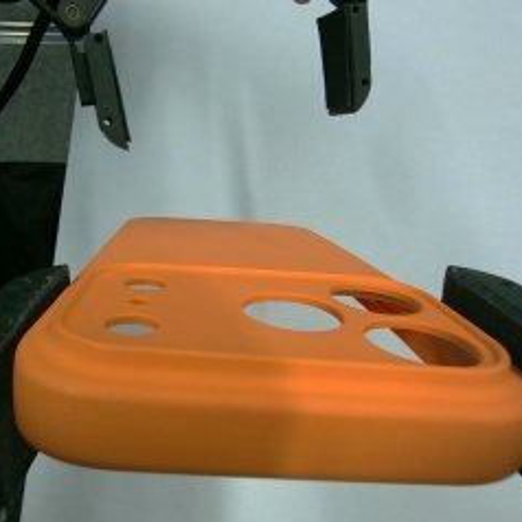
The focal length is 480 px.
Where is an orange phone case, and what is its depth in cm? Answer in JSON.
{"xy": [169, 387], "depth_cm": 5.6}
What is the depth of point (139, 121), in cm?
33.1
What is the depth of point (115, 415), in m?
0.055
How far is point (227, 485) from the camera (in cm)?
22.4
